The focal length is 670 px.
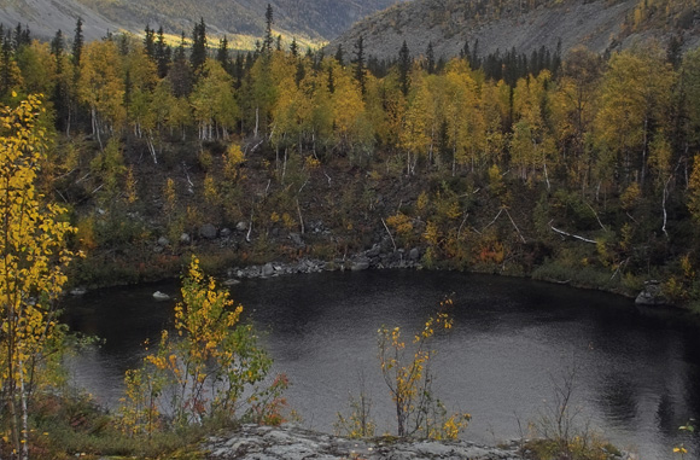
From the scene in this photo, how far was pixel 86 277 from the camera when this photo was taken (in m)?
64.0

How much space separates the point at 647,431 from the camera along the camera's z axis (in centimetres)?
3465

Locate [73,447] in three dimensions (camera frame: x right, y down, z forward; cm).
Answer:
(-729, 570, 1858)

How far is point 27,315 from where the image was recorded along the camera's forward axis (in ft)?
45.4

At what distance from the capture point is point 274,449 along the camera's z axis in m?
17.9

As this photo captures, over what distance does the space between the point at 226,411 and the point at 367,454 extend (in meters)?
9.99

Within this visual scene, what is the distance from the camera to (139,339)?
4927cm

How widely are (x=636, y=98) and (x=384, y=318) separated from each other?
105 ft

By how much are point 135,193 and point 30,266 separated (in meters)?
61.4

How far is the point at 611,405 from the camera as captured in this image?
124 feet

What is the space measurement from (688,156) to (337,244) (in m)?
36.6

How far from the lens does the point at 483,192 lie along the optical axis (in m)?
75.7

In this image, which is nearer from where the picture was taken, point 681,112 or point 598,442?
point 598,442

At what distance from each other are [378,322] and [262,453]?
35.2 metres

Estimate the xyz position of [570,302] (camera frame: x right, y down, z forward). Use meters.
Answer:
(19.15, 6.26, 58.31)

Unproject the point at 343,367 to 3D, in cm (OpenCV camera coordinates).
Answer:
(-38, 857, 4302)

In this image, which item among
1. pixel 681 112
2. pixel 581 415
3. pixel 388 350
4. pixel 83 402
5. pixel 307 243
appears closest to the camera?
pixel 83 402

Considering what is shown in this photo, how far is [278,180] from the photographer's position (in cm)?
7935

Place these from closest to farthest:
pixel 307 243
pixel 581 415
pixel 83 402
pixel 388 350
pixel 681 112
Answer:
pixel 83 402 < pixel 581 415 < pixel 388 350 < pixel 681 112 < pixel 307 243

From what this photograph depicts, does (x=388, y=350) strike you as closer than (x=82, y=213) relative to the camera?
Yes

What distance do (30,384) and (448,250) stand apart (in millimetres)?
60190

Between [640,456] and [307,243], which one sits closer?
[640,456]

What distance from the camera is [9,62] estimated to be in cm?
7981
